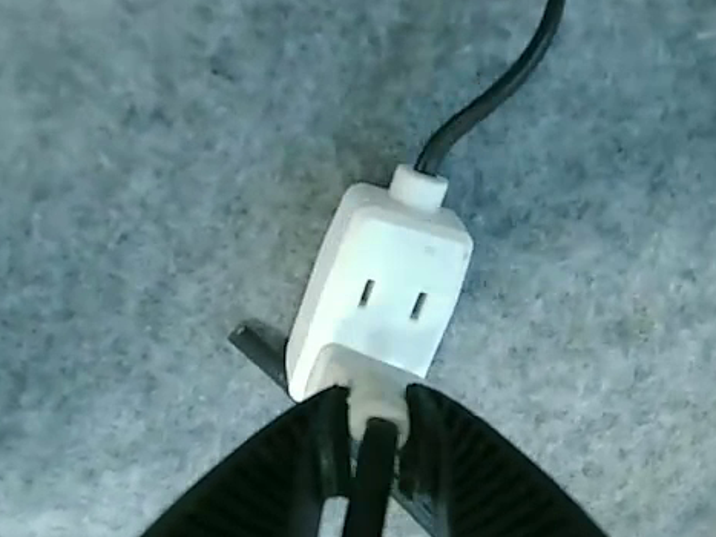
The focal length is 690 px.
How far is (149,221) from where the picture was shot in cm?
16.4

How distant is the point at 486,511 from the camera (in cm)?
9.4

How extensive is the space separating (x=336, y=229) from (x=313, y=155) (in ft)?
0.06

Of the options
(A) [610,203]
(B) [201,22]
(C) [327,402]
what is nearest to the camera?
(C) [327,402]

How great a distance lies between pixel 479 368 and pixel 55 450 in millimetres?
113

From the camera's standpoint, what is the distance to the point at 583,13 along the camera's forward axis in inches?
6.22

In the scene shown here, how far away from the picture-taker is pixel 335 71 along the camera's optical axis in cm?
15.4

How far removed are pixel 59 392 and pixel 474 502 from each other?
12.2cm

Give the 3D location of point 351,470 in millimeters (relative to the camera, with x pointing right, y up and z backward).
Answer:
(-1, -34, -119)

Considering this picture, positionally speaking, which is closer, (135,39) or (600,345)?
(135,39)

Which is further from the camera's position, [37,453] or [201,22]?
[37,453]

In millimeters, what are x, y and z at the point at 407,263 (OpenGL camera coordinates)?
(11, 1, -155)

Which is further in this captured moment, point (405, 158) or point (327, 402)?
point (405, 158)

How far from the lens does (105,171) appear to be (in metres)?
0.16

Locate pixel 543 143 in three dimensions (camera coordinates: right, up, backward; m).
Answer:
(0.046, 0.031, -0.169)

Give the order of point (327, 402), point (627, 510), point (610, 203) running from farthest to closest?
point (627, 510), point (610, 203), point (327, 402)

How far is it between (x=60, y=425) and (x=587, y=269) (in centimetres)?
14.3

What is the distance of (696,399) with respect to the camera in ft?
0.67

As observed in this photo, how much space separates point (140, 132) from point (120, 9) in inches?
0.98

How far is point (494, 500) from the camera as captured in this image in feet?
0.32

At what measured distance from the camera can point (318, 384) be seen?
141 mm

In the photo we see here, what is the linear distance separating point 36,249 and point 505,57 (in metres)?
0.12

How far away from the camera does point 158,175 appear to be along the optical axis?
160mm
